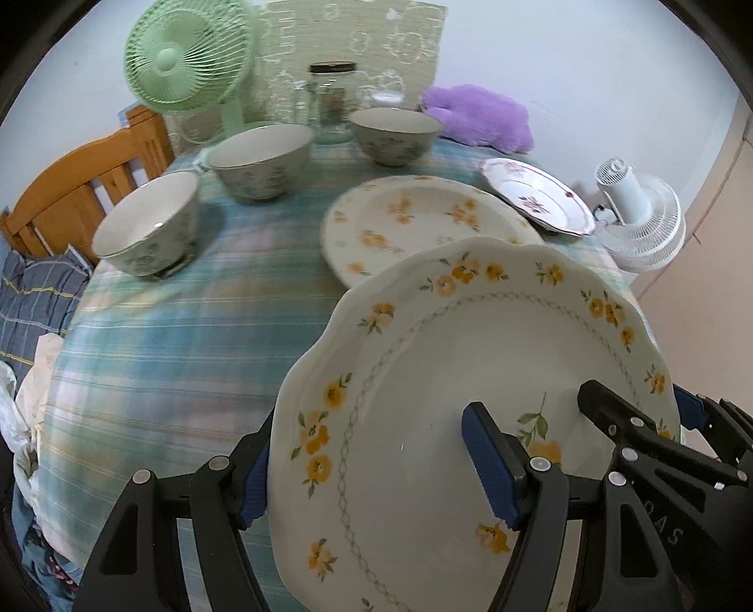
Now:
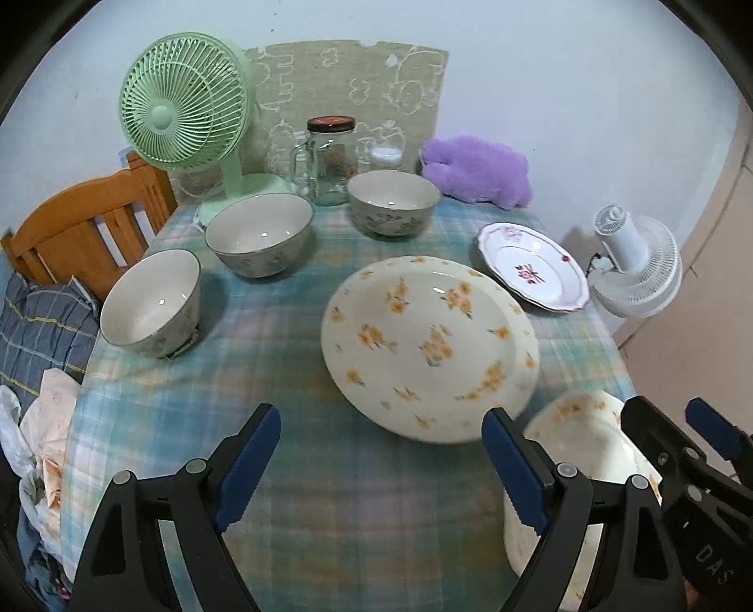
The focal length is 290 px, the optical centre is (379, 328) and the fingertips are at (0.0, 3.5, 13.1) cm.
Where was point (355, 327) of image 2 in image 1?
[359, 229]
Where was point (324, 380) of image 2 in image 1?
[325, 284]
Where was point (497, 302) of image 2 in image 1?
[505, 216]
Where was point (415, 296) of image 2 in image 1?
[419, 209]
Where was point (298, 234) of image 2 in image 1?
[300, 149]
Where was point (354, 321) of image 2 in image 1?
[358, 224]
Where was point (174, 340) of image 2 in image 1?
[168, 247]
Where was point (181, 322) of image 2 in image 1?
[177, 229]
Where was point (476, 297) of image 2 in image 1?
[483, 212]
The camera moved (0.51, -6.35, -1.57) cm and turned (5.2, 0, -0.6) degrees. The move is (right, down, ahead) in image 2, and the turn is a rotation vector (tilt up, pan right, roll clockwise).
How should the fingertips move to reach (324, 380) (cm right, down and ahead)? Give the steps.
Match in image 1: (325, 284)
Lens distortion: small
With the camera's turn undone = (325, 284) rotated by (-5.2, 0, 0.6) degrees = (326, 310)
Shift in y = 310 - 380 = -70 px
Pixels from centre = 310 - 328 = -18 px
Depth = (focal length * move down - pixels from centre * move ahead) / shift = (290 * (-6.35) - (-18) * (-1.57)) / (-70) = (-1841.5 - 28.26) / (-70) = -1869.76 / (-70) = 26.7 cm
Right of the camera ~ -5.2 cm
Down from the camera ~ 4.9 cm
Offset = (right, down, depth) - fingertips = (-5.2, 4.9, 26.7) - (0.0, 3.5, 13.1) = (-5.2, 1.4, 13.6) cm
If I closed now, would that point be between the fingertips? no
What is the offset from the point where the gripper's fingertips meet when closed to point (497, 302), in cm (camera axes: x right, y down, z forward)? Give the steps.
Match in image 1: (505, 216)
Lens distortion: too large to triangulate
Depth by eye ~ 29.3 cm
Right of the camera ~ 12.7 cm
Down from the camera ~ -2.7 cm
Offset = (right, down, depth) - fingertips = (12.7, -2.7, 29.3) - (0.0, 3.5, 13.1) = (12.7, -6.2, 16.2) cm
If I closed now, would that point be between the fingertips? no
